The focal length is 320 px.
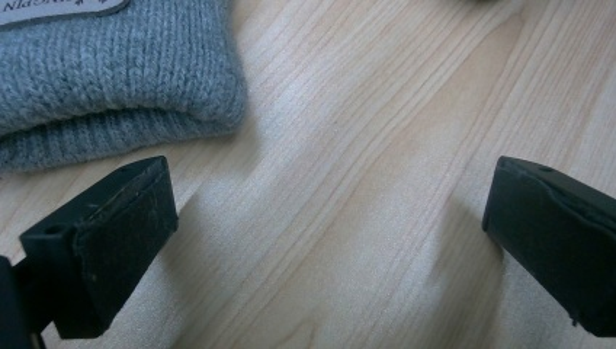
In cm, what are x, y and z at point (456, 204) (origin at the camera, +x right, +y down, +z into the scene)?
(4.7, 0.9, 10.0)

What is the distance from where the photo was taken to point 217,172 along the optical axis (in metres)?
0.102

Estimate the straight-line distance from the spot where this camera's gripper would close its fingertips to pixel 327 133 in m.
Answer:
0.010

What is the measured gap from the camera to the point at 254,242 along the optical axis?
0.094 meters

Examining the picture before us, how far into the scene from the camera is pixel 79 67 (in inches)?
3.11

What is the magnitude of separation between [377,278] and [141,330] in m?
0.066

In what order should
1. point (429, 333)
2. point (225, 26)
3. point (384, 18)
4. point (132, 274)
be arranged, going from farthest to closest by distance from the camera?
point (384, 18)
point (225, 26)
point (429, 333)
point (132, 274)

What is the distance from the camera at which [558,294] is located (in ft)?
0.213

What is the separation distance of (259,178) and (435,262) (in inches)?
2.33

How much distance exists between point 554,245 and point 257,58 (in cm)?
10.6

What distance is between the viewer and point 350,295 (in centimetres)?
8.9

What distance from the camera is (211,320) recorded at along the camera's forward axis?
0.280ft

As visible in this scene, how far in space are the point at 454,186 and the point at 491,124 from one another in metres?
0.029

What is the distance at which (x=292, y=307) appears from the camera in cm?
8.7

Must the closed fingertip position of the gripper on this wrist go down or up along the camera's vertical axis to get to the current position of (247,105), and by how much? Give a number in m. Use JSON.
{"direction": "up", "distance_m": 0.020}

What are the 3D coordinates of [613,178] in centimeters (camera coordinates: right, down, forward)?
(10.2, 0.1, 10.4)

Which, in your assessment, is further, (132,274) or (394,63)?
(394,63)

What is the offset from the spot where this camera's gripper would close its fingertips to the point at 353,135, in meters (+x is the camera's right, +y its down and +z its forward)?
(0.011, -0.009, 0.000)

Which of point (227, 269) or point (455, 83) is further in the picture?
point (455, 83)

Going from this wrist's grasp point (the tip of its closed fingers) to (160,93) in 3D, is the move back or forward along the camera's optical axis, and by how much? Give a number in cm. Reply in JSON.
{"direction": "back", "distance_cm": 2.2}

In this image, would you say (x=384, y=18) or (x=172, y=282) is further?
(x=384, y=18)

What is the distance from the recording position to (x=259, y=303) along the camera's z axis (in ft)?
0.287

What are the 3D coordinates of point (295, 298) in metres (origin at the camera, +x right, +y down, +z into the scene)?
(-0.004, 0.035, 0.088)

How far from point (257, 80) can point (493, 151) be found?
3.39 inches

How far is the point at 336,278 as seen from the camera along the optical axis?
90mm

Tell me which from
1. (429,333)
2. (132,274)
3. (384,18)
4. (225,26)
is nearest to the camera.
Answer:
(132,274)

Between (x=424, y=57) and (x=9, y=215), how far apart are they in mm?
150
